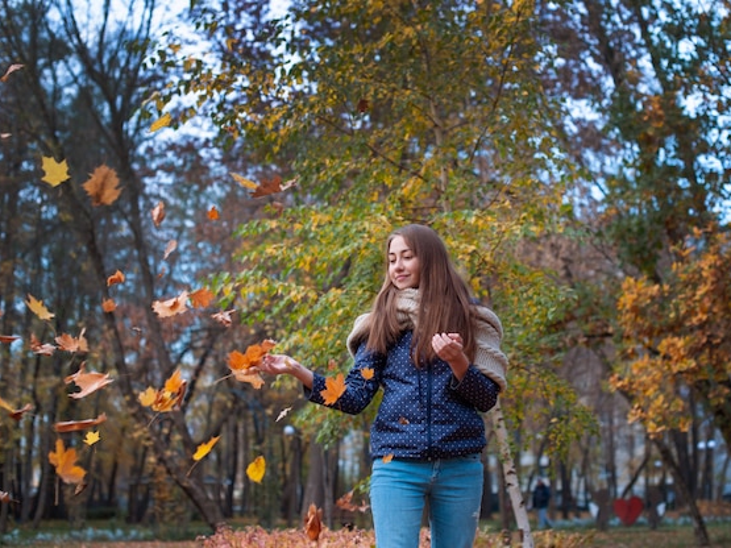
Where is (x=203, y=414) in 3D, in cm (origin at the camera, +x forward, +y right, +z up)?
(4011, -654, -566)

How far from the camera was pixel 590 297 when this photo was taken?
12221 mm

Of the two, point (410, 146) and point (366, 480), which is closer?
point (366, 480)

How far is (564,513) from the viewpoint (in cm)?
3523

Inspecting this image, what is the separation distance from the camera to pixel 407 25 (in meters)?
8.64

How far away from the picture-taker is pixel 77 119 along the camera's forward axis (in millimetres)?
20854

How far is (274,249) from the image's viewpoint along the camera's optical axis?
8.20m

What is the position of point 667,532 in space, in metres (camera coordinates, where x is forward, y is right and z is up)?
(21.41, 6.55, -5.62)

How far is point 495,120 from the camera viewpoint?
28.2 feet

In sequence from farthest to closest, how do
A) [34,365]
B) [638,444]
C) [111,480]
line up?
1. [638,444]
2. [111,480]
3. [34,365]

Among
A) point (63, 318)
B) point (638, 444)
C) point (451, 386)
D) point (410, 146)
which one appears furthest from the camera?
point (638, 444)

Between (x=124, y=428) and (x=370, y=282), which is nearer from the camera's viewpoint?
(x=370, y=282)

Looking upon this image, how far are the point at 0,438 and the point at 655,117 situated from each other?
16.0 meters

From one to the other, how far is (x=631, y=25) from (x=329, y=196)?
754cm

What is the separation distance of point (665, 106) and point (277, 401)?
1735cm

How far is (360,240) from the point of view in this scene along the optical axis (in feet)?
25.2

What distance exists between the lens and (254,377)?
3352 millimetres

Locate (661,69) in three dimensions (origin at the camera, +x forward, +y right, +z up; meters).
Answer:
(12.22, 3.67, 2.54)

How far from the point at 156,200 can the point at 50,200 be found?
2215mm

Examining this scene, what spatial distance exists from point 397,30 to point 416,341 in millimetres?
5761

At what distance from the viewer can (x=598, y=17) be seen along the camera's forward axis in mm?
14134

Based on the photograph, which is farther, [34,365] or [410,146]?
[34,365]

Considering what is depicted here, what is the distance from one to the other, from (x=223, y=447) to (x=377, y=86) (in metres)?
32.5
